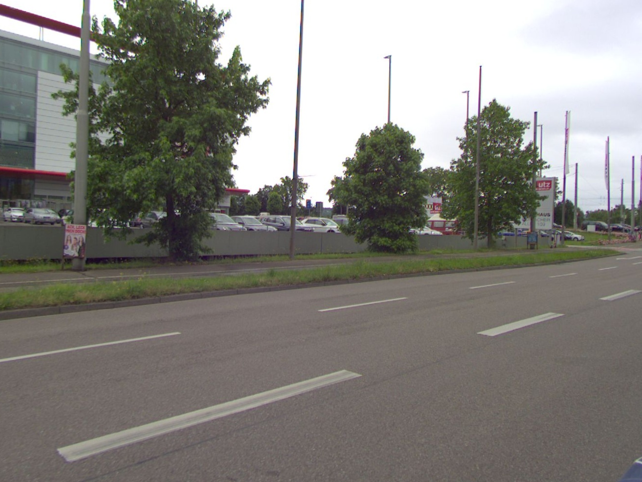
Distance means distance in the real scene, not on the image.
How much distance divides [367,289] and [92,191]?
9513 mm

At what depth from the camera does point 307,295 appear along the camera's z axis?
1117cm

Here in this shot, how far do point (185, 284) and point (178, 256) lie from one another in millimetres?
6490

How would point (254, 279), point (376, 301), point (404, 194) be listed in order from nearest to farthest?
point (376, 301), point (254, 279), point (404, 194)

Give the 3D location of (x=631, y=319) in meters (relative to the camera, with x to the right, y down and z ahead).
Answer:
(5.15, 1.25, 8.88)

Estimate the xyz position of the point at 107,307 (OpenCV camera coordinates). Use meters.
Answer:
(-4.04, 1.21, 8.81)

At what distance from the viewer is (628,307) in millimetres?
10393

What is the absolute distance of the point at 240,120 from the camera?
562 inches

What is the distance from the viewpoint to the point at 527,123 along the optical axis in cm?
3523

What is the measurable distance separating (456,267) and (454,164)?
1906 cm

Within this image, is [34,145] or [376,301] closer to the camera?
[376,301]

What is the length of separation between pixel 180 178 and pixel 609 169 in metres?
54.8

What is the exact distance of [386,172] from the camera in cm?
2447

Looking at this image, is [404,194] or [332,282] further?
[404,194]

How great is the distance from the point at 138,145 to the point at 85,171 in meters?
2.66

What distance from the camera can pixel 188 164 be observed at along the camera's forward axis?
44.7 feet

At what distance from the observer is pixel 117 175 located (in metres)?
14.2

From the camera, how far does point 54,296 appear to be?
837 cm

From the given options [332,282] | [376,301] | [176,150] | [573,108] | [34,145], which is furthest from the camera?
[34,145]

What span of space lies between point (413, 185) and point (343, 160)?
389 centimetres

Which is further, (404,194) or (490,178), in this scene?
(490,178)

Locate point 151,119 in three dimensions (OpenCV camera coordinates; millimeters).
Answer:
(-6269, -4320, 17149)

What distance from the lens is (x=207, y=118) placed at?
47.5ft
